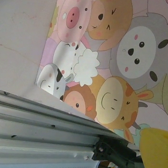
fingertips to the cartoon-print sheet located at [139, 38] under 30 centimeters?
yes

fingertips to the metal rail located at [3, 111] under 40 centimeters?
yes

